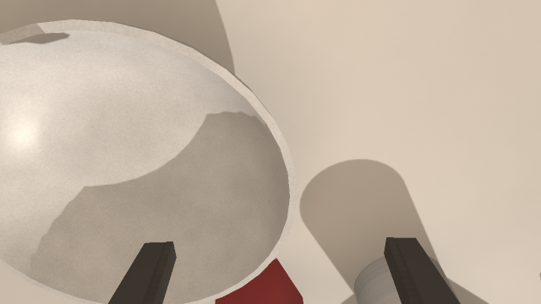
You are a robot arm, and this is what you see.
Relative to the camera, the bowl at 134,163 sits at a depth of 6.8 in.
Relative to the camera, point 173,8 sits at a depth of 5.5 in.
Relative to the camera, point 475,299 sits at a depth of 9.4 in.
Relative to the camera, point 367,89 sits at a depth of 6.3 in.
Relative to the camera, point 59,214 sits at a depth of 6.9 in.
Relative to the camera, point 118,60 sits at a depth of 5.5 in.
